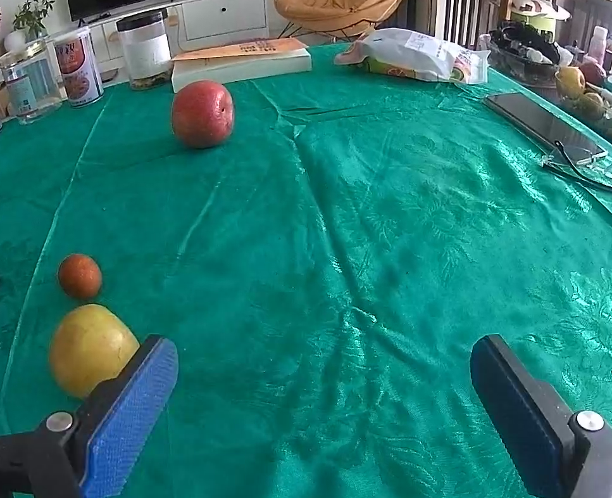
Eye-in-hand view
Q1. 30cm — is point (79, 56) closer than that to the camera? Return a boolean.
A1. false

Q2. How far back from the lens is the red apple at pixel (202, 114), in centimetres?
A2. It's about 33.6cm away.

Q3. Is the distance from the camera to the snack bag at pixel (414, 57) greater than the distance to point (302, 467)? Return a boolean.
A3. true

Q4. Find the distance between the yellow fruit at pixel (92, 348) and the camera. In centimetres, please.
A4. Close to 16.7cm.

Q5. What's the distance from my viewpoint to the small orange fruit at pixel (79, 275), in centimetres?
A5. That's 22.4cm.

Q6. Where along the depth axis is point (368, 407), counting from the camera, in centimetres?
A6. About 18.0cm from the camera.

